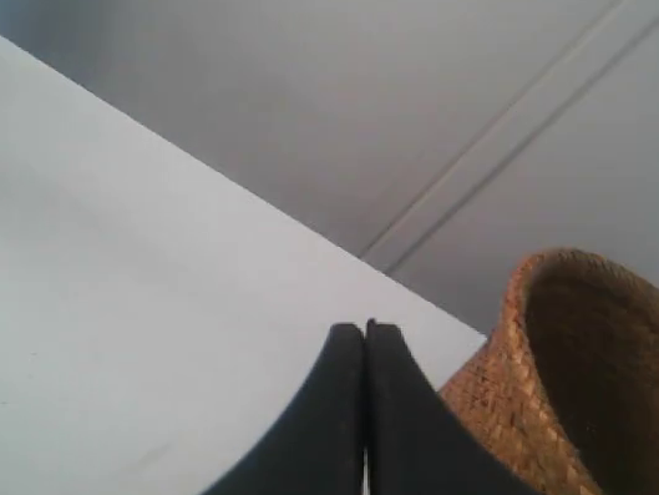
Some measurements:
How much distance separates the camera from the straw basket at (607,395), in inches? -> Roughly 19.3 in from the viewpoint.
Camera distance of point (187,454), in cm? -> 45.4 cm from the camera.
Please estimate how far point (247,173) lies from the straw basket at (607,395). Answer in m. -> roughly 0.796 m
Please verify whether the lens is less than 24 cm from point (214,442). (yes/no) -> no
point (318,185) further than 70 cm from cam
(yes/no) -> yes
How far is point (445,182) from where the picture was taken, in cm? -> Close to 108.0 cm.
